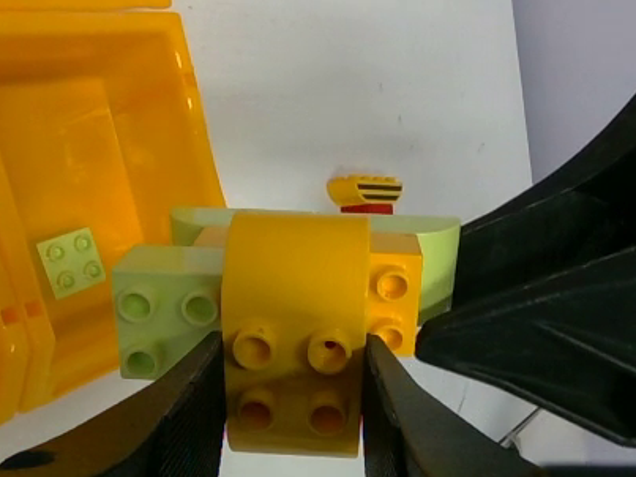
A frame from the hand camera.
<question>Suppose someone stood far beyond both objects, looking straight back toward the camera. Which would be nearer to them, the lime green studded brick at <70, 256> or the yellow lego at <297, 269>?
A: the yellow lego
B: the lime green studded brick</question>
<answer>B</answer>
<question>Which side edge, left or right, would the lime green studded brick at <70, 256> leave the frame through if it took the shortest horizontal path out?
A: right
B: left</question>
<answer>B</answer>
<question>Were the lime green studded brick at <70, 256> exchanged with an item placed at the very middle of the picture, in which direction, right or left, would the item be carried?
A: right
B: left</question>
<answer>B</answer>
